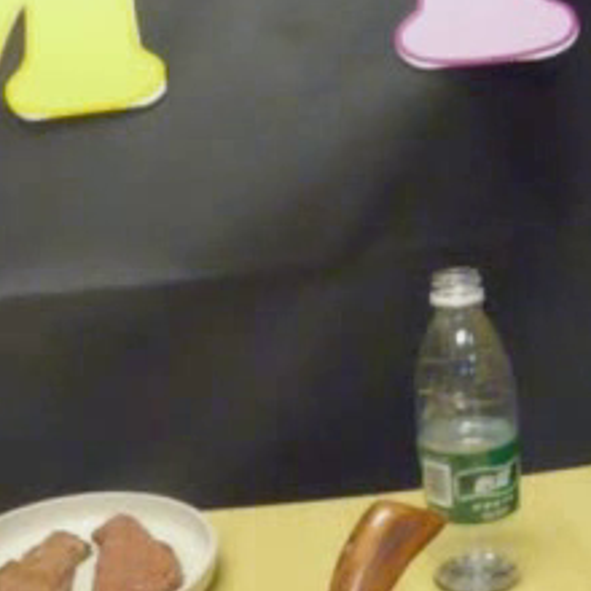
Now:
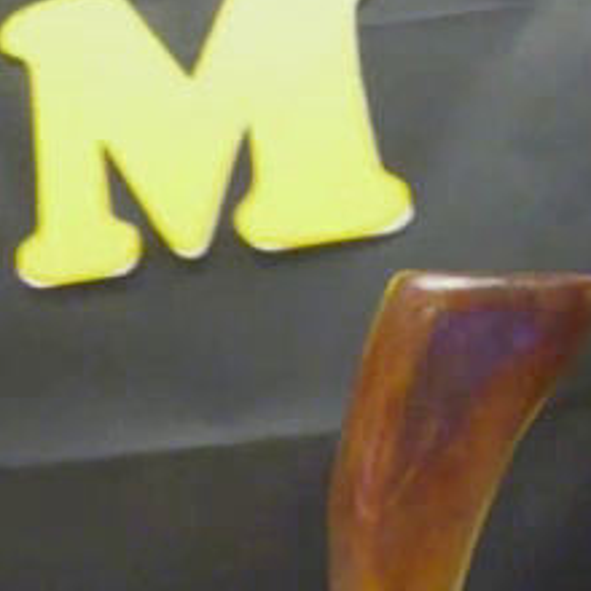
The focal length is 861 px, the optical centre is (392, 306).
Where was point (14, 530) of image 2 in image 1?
out of view
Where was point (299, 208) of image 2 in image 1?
[63, 81]
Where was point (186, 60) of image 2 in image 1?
out of view
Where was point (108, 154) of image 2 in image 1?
out of view
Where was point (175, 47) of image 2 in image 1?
out of view
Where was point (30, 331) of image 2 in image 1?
out of view
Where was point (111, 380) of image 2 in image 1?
out of view
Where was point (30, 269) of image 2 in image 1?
out of view
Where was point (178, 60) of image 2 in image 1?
out of view
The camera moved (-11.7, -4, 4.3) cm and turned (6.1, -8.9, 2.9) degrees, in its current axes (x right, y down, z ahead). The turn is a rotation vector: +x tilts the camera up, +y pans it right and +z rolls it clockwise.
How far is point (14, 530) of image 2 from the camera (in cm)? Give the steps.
In image 1: out of view, so can't triangulate
Estimated depth ≈ 74.3 cm
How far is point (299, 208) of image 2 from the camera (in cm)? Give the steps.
In image 1: (63, 81)
Lens distortion: too large to triangulate
Estimated depth ≈ 75.4 cm
